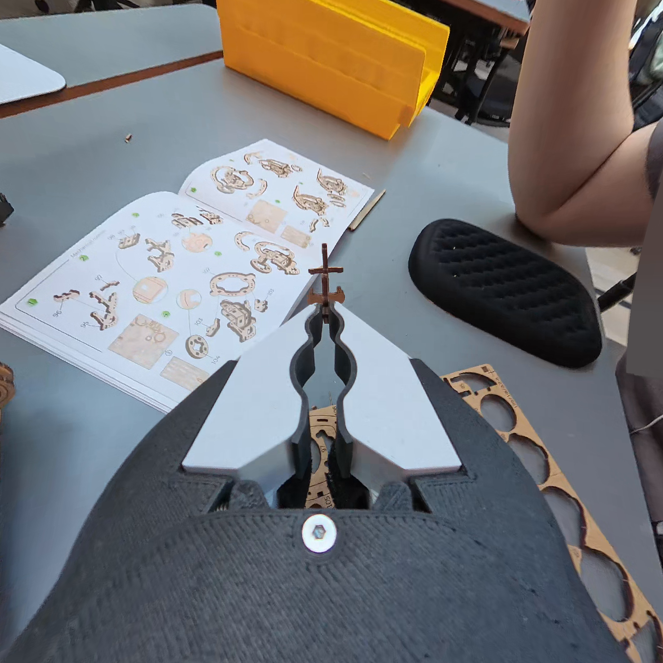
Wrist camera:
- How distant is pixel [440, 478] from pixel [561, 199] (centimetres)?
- 37.2 centimeters
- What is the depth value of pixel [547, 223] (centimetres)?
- 33.3 centimeters
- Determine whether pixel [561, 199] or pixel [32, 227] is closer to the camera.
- pixel [32, 227]
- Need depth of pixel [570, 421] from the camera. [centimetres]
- 21.9 centimeters
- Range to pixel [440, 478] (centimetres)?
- 6.3 centimeters
